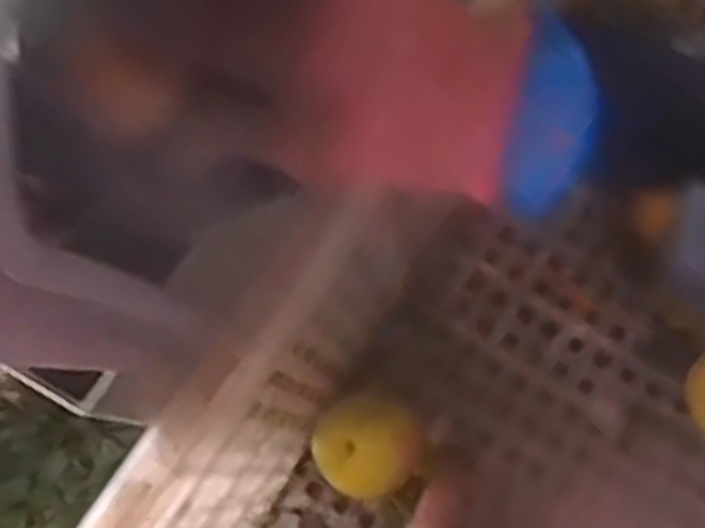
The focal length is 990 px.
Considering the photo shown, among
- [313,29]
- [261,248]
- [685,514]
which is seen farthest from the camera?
[685,514]

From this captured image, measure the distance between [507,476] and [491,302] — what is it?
0.117 m

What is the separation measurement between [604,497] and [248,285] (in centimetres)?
34.3

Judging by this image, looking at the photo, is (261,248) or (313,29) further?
(261,248)

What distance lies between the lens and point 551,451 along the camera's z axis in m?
0.653

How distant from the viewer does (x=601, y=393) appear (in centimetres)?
65.2

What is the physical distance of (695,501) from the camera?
2.053 feet

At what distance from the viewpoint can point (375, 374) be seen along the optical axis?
2.272 feet

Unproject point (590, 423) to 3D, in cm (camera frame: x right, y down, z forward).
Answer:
(15.9, 10.7, 65.0)

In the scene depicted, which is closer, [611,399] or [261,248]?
[261,248]

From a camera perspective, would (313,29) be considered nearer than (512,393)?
Yes

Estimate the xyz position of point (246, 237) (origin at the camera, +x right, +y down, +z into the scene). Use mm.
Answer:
(-42, -11, 400)

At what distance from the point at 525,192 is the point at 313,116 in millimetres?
69

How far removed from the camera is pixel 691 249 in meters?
0.281

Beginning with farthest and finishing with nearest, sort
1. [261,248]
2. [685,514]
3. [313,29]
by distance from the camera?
[685,514]
[261,248]
[313,29]

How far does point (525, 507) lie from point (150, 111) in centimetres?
43.0

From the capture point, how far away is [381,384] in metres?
0.695

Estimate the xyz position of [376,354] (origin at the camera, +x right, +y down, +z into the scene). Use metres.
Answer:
(0.017, 0.063, 0.686)

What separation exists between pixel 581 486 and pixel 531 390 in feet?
0.231

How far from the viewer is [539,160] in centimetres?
30.0

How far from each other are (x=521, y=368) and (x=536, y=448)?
54mm

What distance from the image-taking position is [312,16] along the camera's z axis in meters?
0.290

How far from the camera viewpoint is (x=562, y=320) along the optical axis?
666mm
